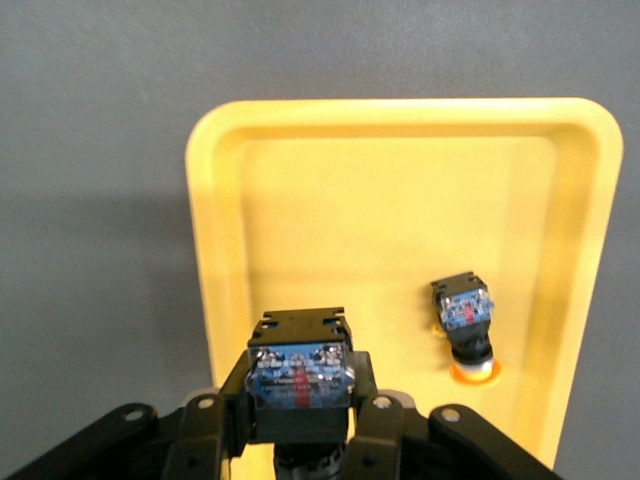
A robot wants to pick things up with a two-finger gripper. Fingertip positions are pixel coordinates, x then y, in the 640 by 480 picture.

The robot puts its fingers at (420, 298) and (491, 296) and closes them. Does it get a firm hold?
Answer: Yes

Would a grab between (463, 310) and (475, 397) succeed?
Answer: No

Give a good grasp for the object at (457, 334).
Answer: [[430, 366], [495, 281]]

